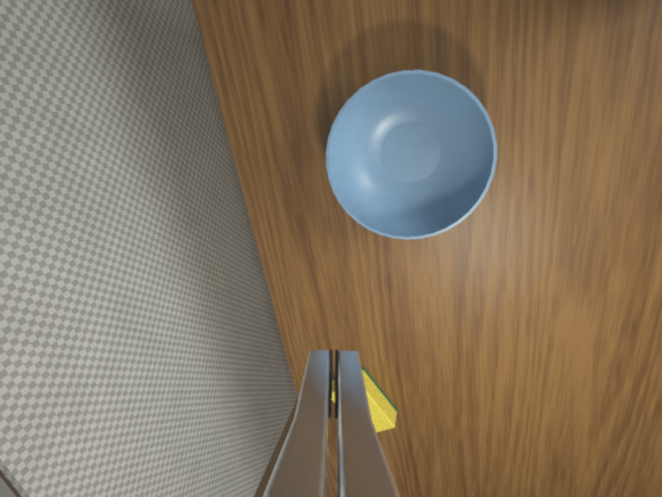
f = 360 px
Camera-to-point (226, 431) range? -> In this image, the depth of point (226, 431) is roughly 903 mm.
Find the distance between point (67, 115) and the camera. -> The distance from the camera to point (67, 115) is 550 mm.
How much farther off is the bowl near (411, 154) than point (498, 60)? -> From the camera, the bowl near (411, 154) is more distant than point (498, 60) by 57 mm.
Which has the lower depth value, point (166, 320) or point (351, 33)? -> Between point (351, 33) and point (166, 320), the nearer to the camera turns out to be point (351, 33).
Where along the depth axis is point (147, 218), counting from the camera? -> Point (147, 218) lies at roughly 689 mm from the camera.
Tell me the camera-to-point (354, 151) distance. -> The range from the camera to point (354, 151) is 413 mm.
